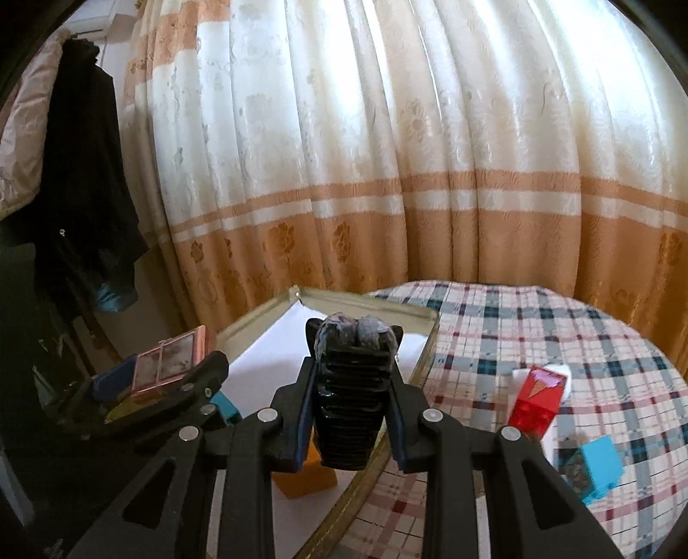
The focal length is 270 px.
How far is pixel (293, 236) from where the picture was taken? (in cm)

Around 63.9 centimetres.

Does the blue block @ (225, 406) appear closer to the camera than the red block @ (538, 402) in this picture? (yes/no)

No.

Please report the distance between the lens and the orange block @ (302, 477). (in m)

Around 0.132 metres.

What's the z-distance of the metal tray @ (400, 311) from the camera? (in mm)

Around 288 millimetres.

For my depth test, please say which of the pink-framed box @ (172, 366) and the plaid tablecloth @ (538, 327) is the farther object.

The plaid tablecloth.

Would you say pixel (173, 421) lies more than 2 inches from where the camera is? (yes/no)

Yes.

